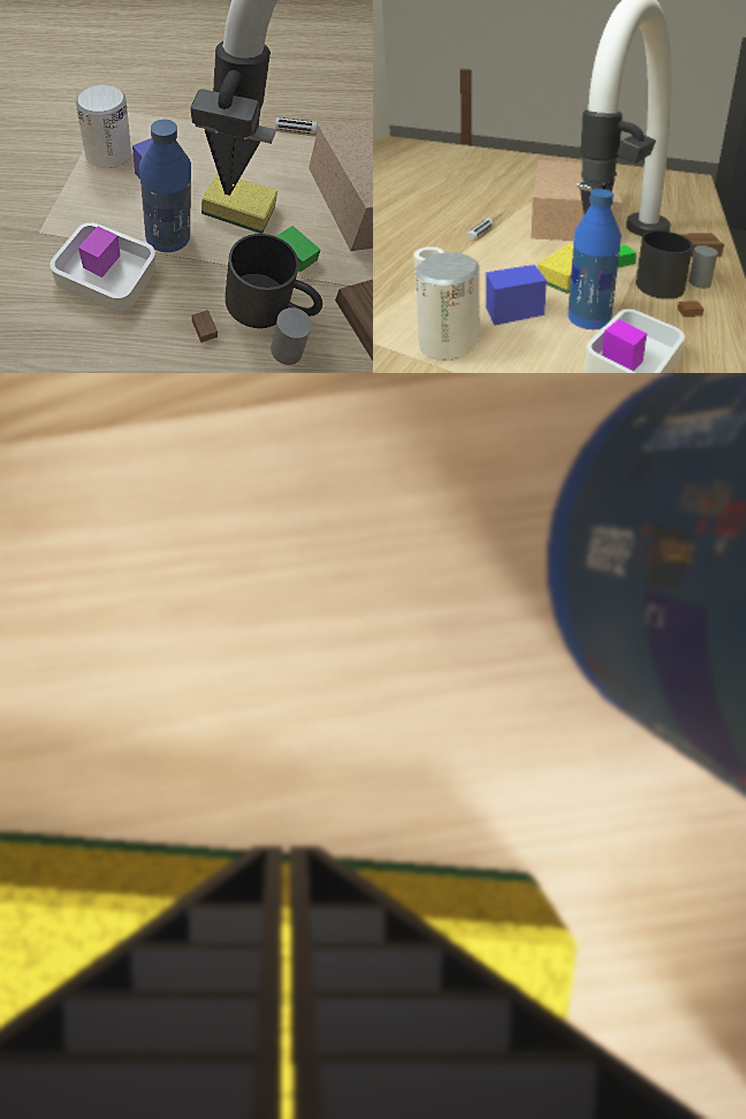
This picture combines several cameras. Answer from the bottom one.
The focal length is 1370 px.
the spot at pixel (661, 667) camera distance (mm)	160
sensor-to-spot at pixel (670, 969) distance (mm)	237
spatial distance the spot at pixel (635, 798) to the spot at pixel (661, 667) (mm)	74
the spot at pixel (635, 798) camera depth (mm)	231
